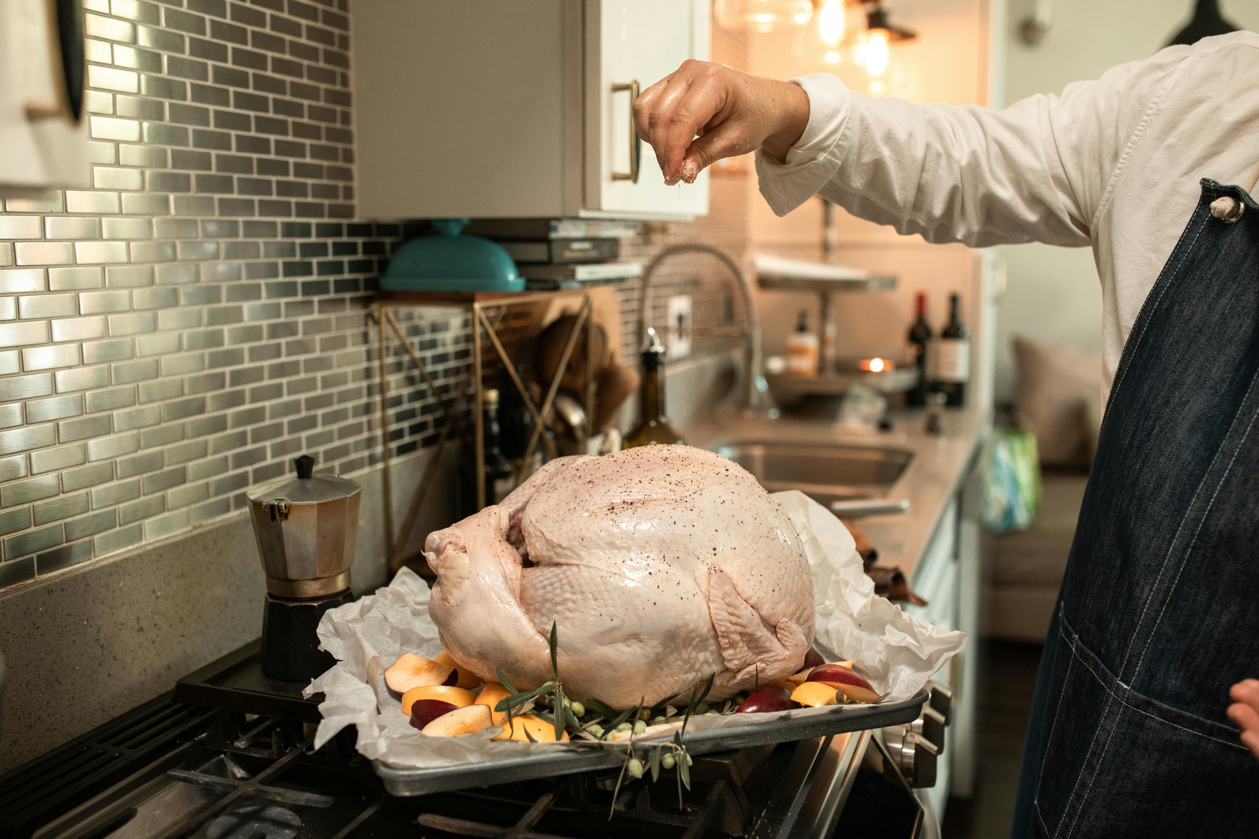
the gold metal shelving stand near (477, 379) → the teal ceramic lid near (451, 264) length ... 0.13 meters
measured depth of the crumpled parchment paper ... 1.28 meters
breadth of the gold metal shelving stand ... 0.25 meters
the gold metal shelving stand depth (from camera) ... 1.54 meters
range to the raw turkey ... 1.12 meters
